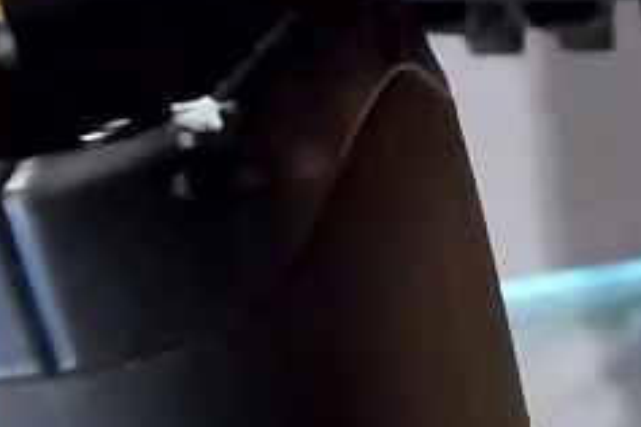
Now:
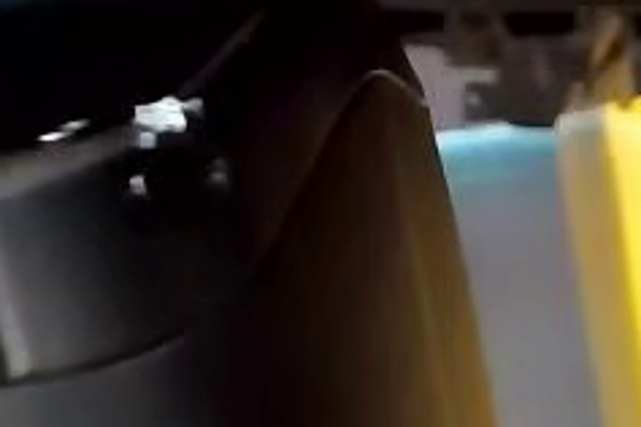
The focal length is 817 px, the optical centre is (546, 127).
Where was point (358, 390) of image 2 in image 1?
on the gripper
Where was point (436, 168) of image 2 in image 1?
on the gripper
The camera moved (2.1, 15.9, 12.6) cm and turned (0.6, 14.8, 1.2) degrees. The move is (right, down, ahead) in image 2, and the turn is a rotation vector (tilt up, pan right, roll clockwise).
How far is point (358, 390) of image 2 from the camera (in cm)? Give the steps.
In image 1: it moves with the camera, so can't triangulate
Estimated depth: about 6.2 cm
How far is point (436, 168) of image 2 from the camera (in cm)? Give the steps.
In image 1: it moves with the camera, so can't triangulate
Estimated depth: about 8.0 cm
